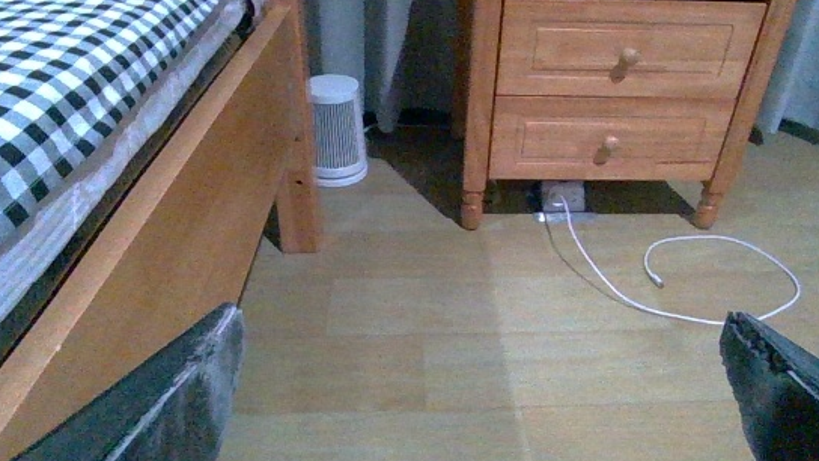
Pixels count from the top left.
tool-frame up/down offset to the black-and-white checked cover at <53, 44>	Down: 2.7 cm
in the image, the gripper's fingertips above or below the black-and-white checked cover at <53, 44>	Below
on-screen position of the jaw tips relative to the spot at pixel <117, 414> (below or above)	Above
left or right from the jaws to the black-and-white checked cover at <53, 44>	Left
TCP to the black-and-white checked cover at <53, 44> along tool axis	27.9 cm
